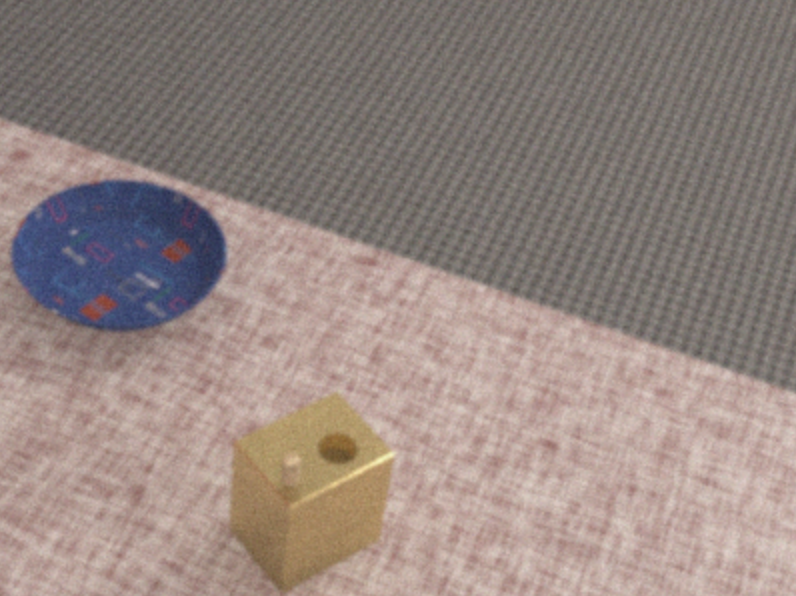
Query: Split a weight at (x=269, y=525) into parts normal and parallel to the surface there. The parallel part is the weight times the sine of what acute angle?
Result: around 90 degrees
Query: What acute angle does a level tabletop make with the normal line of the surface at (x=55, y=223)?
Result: around 39 degrees
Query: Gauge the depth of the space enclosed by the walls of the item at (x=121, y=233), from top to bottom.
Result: around 2 cm
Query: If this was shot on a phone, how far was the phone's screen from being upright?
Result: around 44 degrees
